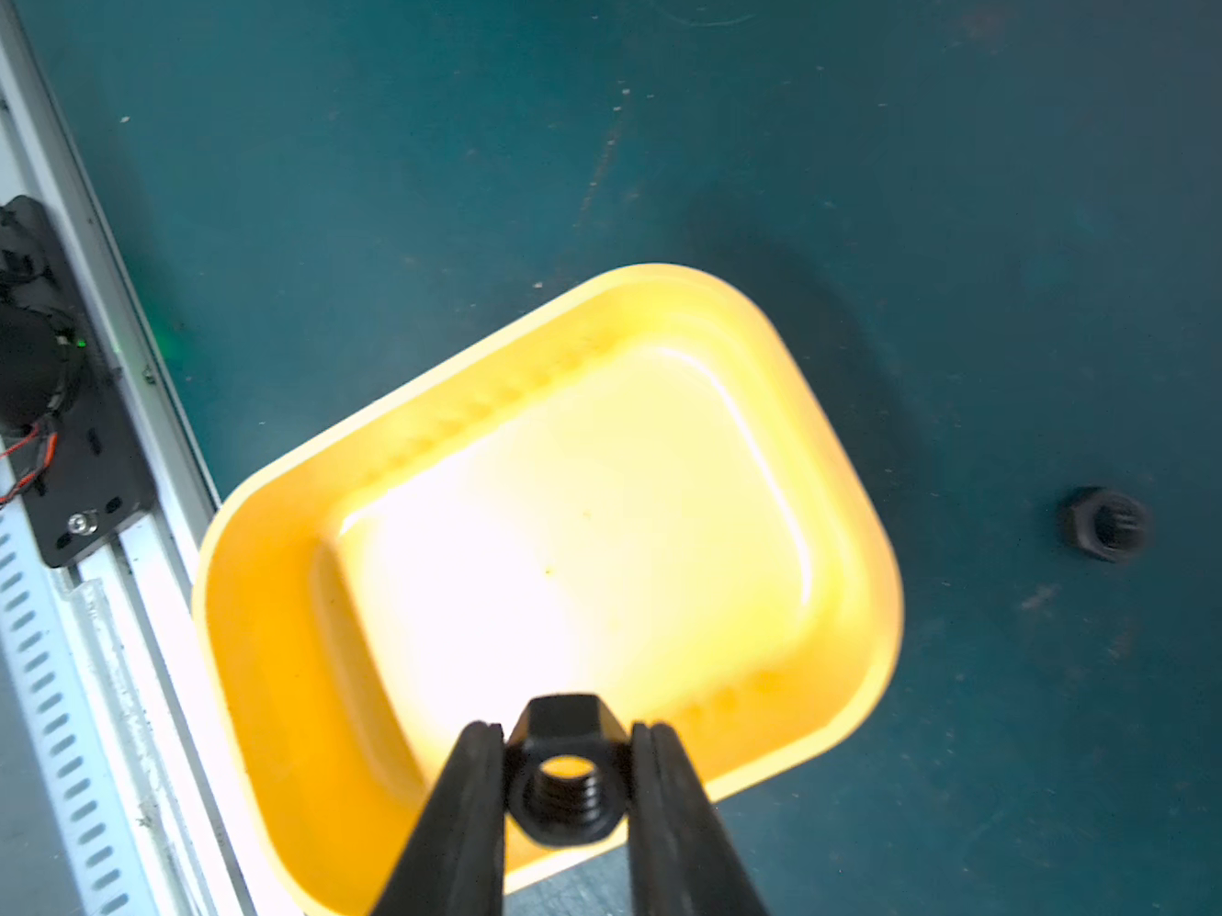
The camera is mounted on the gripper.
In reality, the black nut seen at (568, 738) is sixteen millimetres wide.
